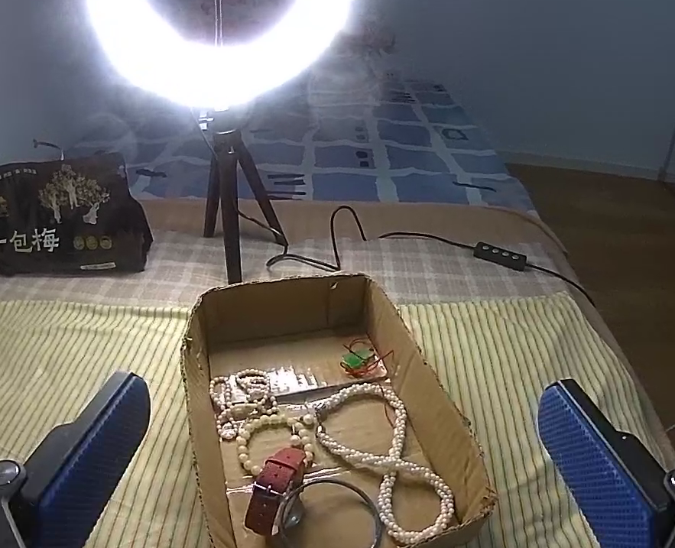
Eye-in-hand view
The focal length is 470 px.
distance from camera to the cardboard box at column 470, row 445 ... 29.6 cm
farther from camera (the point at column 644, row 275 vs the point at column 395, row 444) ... the point at column 644, row 275
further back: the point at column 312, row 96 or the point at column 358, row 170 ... the point at column 312, row 96
